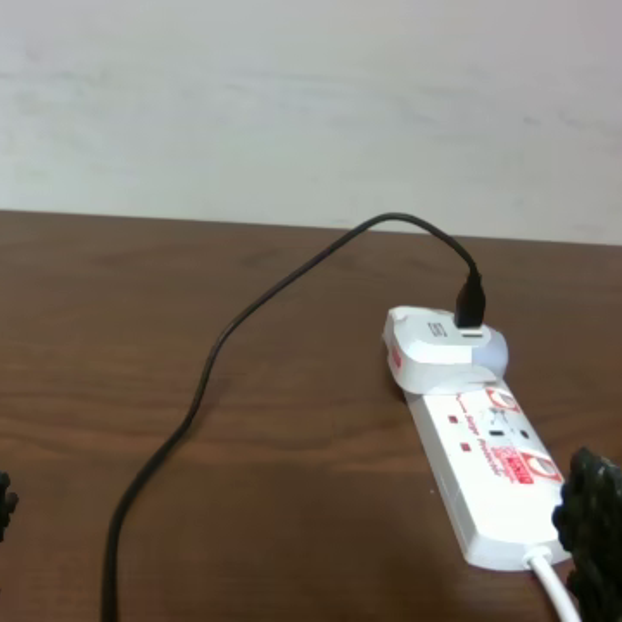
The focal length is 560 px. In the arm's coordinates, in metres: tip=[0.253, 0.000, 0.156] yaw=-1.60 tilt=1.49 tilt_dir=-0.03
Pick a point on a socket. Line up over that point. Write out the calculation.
Socket: pixel (493, 458)
Going straight down, the gripper lands: below the image
Gap right in the image ≈ 0.123 m
Gap up in the image ≈ 0.158 m
Image right, in the arm's axes = (cos(yaw), sin(yaw)) = (cos(-1.60), sin(-1.60)) = (-0.029, -1.000)
Image up, in the arm's axes = (-sin(yaw), cos(yaw)) = (1.000, -0.029)
Move = gap right × image right + gap up × image up = 0.123 × (-0.029, -1.000) + 0.158 × (1.000, -0.029) = (0.154, -0.128) m
New position = tip + move = (0.253, 0.000) + (0.154, -0.128) = (0.407, -0.128) m
Distance to move = √(0.154² + (-0.128)²) = 0.200 m
Lined up before the move (within 0.02 m)? 0.200 ≥ 0.02, so no
